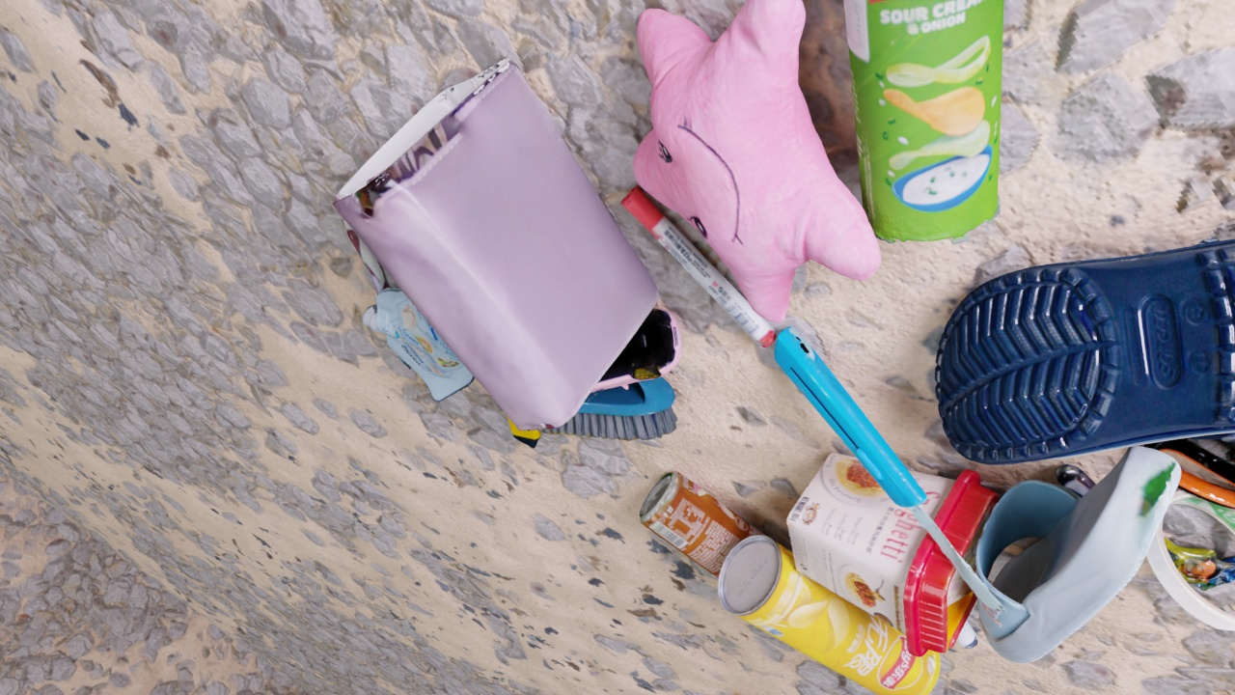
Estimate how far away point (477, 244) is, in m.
0.535
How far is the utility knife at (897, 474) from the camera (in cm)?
58.6
